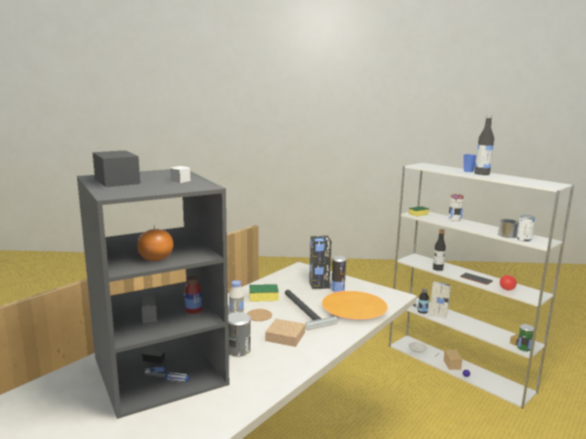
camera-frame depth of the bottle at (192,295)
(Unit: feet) 4.2 ft
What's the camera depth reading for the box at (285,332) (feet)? 5.0 ft
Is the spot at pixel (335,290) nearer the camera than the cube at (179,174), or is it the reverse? the cube at (179,174)
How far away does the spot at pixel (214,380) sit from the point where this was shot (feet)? 4.3 ft
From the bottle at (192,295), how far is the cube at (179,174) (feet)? 1.0 ft
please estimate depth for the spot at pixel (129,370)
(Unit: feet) 4.4 ft
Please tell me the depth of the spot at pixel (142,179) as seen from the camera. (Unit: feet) 4.1 ft
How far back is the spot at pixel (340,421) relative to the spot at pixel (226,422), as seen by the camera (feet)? 4.0 ft
